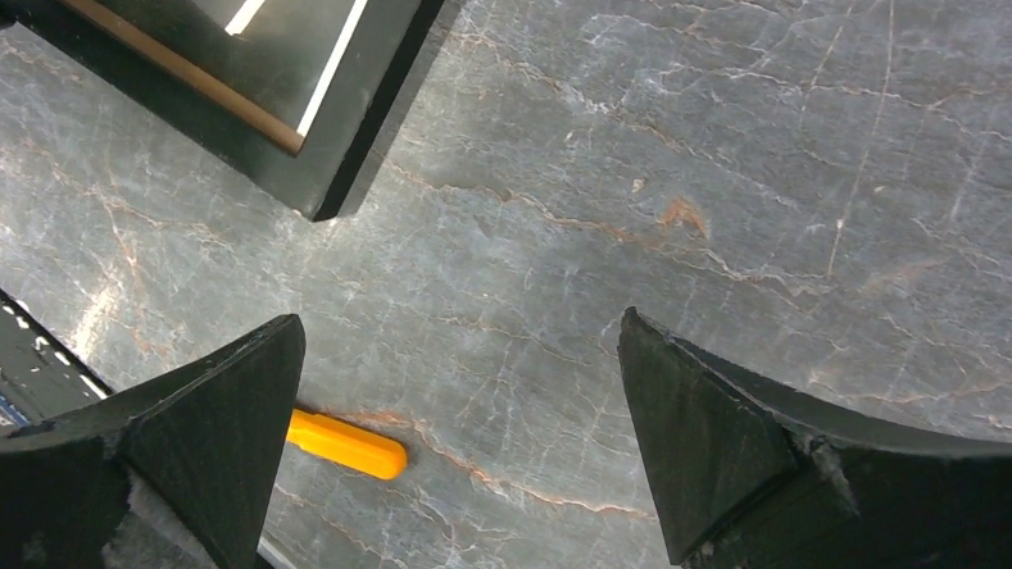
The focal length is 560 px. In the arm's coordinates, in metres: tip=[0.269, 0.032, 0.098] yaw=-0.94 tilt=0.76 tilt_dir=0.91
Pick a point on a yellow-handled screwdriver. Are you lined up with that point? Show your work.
Yellow-handled screwdriver: pixel (334, 440)
Where the gripper would land, going straight down: (518, 267)
Error right in the picture ≈ -0.086 m
Error up in the picture ≈ -0.085 m
Picture right, in the arm's axes = (cos(yaw), sin(yaw)) = (cos(-0.94), sin(-0.94)) = (0.590, -0.808)
Picture up, in the arm's axes = (-sin(yaw), cos(yaw)) = (0.808, 0.590)
Move = error right × picture right + error up × picture up = -0.086 × (0.590, -0.808) + (-0.085) × (0.808, 0.590) = (-0.119, 0.019) m
Goal = tip + move = (0.269, 0.032) + (-0.119, 0.019) = (0.150, 0.051) m
Distance to move = √((-0.119)² + 0.019²) = 0.121 m
Lined up (within 0.02 m)? 0.121 ≥ 0.02, so no
